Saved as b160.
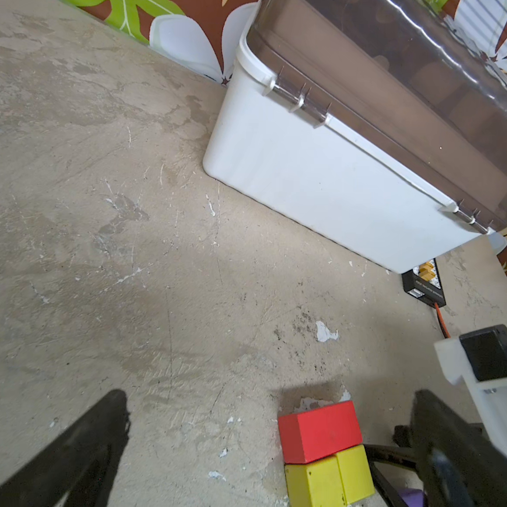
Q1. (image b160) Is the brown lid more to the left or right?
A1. right

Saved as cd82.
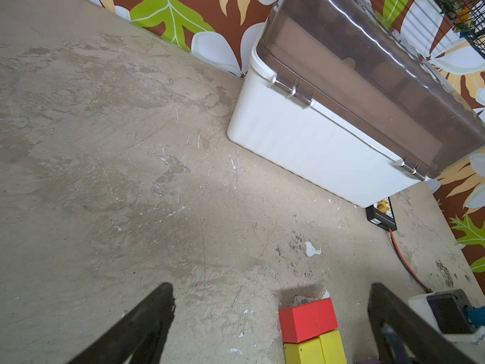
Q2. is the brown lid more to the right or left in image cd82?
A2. right

